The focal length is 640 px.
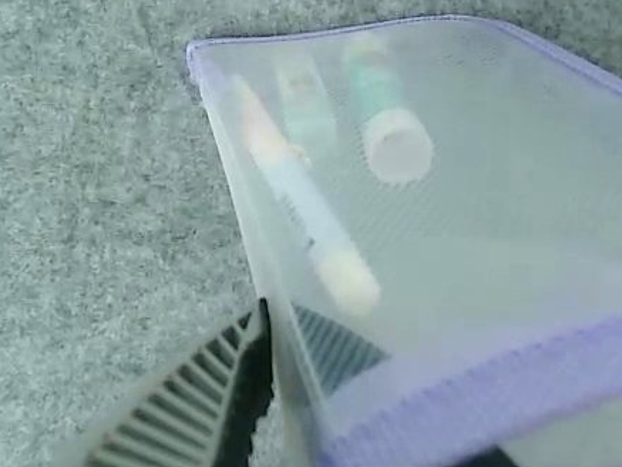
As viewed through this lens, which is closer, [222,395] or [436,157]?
[222,395]

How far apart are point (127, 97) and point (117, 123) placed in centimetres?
1.1

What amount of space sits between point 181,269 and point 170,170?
41mm

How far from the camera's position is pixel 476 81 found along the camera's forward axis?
242 millimetres

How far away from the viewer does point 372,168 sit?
0.227m

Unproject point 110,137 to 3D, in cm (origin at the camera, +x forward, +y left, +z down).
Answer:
(25.8, 8.0, -3.8)

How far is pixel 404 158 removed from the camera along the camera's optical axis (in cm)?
22.9

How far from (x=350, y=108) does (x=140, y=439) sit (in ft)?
0.547

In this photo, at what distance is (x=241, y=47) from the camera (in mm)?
256

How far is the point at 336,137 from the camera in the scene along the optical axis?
23.2cm

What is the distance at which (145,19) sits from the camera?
0.255 meters

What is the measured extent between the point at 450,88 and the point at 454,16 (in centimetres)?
4.2

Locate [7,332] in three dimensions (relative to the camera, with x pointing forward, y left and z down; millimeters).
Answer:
(261, 121, 39)

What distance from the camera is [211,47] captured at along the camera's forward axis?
0.840 ft

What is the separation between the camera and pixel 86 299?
262 mm

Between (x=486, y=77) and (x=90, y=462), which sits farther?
(x=486, y=77)

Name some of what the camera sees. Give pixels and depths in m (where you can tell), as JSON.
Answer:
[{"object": "capped marker", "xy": [383, 131], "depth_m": 0.234}, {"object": "yellow-white pen", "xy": [301, 208]}, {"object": "pouch", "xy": [511, 229]}]

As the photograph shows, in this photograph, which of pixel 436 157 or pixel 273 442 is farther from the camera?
pixel 273 442
